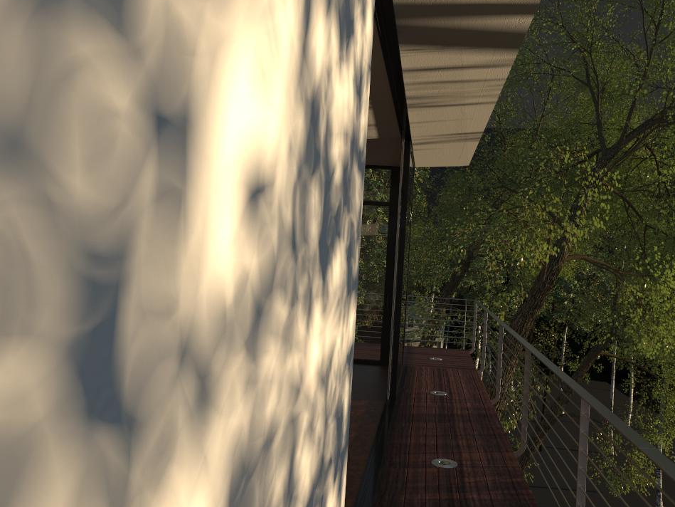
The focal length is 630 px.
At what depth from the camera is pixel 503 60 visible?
383cm

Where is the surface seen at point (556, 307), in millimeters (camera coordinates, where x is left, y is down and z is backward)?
(-14064, 3467, -39489)

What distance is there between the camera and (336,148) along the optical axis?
58 centimetres

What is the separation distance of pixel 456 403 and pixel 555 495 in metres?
29.6

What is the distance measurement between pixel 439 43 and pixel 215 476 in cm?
342

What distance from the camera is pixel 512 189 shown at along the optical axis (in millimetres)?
12213

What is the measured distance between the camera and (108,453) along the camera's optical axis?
19cm

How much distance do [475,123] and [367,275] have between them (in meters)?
2.80

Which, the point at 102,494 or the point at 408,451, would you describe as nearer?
the point at 102,494

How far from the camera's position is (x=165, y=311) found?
8.8 inches

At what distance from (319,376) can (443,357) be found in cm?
835

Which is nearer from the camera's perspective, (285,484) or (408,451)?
(285,484)

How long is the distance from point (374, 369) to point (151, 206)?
749 centimetres

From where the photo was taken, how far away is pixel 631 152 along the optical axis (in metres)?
10.6

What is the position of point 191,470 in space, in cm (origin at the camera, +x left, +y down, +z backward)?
(6, 9, -26)

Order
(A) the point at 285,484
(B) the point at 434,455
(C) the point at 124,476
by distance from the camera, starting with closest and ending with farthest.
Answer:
(C) the point at 124,476, (A) the point at 285,484, (B) the point at 434,455

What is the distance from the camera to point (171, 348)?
0.76 ft

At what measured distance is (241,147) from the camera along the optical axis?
11.7 inches

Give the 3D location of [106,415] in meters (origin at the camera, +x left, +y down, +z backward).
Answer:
(0.07, 0.05, -0.19)

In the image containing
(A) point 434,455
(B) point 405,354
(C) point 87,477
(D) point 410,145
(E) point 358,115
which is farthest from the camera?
(B) point 405,354

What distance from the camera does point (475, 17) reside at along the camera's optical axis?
3.07 meters

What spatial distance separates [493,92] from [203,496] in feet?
15.4

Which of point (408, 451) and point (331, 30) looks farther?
point (408, 451)
